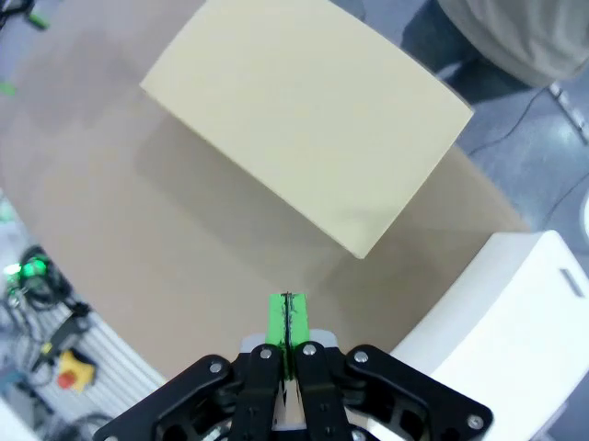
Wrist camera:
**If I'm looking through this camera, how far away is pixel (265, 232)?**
Approximately 0.601 m

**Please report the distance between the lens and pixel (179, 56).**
Approximately 0.416 m

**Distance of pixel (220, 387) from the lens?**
Approximately 0.095 m

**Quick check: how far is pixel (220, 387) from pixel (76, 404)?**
Approximately 1.730 m

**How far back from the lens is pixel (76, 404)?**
Approximately 1.247 m

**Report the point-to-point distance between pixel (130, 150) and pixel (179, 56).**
Approximately 0.318 m

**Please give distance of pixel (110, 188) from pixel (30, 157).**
Approximately 0.378 m

